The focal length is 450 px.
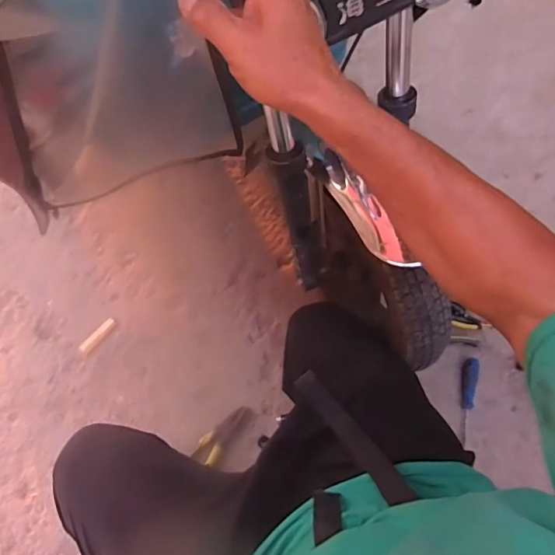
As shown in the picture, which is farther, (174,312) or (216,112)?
(174,312)

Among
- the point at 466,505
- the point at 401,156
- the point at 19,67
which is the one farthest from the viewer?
the point at 19,67

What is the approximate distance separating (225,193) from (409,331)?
1.951 feet

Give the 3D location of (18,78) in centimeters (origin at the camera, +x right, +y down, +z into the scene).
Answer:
(-29.9, -23.0, 52.3)

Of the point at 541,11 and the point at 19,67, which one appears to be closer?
the point at 19,67

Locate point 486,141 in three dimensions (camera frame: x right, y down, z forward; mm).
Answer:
(524, -341, 1135)

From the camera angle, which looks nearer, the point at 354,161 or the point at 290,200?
the point at 354,161

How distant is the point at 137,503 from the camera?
60.9 centimetres

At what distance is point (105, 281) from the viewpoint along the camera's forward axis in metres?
1.052

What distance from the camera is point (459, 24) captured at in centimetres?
113.2

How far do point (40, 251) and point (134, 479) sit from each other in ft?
2.190

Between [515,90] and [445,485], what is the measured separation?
3.128ft

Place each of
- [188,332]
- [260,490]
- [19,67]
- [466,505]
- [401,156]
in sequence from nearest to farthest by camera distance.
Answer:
1. [401,156]
2. [466,505]
3. [19,67]
4. [260,490]
5. [188,332]

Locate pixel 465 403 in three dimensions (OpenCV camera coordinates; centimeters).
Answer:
(38.3, 25.5, 92.2)

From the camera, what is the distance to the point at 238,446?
0.860 meters

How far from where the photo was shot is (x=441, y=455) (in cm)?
59.9

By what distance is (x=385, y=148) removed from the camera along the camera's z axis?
0.331m

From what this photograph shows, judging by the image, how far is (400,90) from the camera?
0.593m

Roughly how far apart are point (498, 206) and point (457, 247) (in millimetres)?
42

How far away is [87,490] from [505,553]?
53.1cm

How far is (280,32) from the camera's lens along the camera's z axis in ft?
0.999

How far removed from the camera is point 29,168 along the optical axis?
23.90 inches

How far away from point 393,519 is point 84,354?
75.4cm
